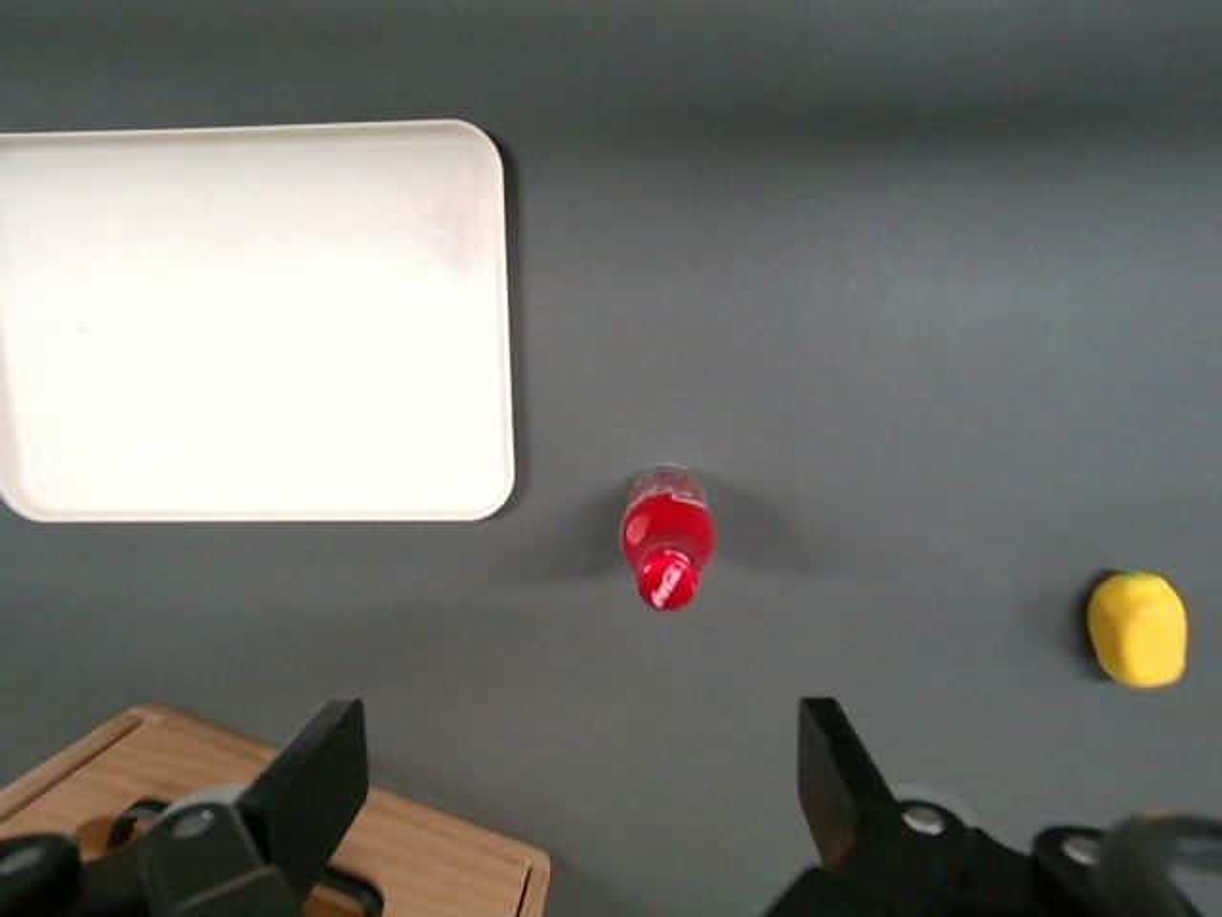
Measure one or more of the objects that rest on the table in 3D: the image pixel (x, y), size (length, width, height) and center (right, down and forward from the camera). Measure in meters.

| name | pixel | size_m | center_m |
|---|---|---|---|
| red bottle | [667, 532] | [0.046, 0.043, 0.183] | [0.031, 0.030, 0.425] |
| yellow lemon | [1137, 621] | [0.072, 0.051, 0.043] | [0.353, 0.112, 0.493] |

